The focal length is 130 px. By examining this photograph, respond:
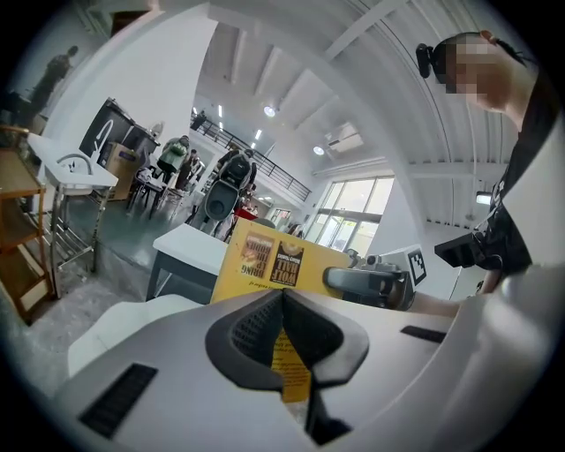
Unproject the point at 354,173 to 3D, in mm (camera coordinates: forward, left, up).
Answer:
(5376, -3289, 2216)

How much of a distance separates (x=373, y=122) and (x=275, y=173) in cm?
559.3

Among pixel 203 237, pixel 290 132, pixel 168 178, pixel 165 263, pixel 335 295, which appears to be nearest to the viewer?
pixel 335 295

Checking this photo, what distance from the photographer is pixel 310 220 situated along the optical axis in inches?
250.34

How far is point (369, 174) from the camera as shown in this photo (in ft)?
15.936

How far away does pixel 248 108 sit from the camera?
4.842 m

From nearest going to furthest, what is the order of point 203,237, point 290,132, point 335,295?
point 335,295 < point 203,237 < point 290,132

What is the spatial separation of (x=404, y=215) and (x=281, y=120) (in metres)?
6.163

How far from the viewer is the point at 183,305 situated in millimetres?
503

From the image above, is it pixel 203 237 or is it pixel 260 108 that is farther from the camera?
pixel 260 108

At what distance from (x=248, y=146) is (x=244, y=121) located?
4.062ft

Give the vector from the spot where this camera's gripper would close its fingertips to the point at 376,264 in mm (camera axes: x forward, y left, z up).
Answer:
(92, -161, -21)

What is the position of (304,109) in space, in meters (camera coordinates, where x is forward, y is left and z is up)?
(4.339, -0.906, 4.488)

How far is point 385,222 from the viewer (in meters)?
3.382

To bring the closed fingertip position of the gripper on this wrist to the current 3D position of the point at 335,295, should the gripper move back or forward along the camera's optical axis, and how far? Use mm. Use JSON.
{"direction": "forward", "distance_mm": 53}

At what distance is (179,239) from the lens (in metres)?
0.566

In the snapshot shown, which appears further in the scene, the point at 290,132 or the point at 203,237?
the point at 290,132

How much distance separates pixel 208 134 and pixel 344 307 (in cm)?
756.7

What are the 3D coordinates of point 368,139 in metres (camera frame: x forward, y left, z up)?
(3.952, -3.224, 3.063)

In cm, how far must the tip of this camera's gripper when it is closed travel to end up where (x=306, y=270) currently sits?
5.8

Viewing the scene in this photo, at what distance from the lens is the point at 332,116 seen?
402.5 cm

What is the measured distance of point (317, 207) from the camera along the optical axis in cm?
637.3

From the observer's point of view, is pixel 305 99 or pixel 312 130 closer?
pixel 305 99

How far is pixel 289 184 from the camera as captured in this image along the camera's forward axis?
22.132 feet

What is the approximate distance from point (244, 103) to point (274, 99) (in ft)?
4.700

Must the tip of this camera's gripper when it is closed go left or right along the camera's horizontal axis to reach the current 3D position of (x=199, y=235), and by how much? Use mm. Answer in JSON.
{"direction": "left", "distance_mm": 540}

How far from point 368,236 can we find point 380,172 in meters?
2.637
